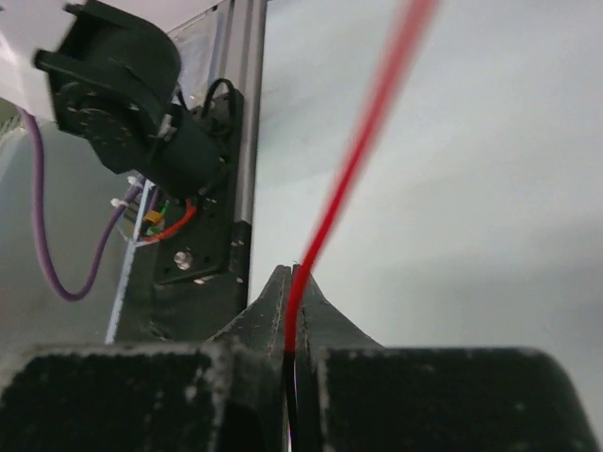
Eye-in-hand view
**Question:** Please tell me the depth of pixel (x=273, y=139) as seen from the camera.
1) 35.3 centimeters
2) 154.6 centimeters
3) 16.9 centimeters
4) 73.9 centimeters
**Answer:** 1)

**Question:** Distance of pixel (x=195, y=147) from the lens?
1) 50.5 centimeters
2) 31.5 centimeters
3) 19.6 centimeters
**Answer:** 2)

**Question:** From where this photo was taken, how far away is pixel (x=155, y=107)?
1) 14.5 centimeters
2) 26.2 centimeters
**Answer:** 2)

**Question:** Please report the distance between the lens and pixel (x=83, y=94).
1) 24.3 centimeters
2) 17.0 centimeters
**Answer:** 1)

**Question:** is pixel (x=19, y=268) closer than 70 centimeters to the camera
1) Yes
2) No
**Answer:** 1)

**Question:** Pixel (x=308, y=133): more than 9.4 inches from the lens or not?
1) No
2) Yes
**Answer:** 2)

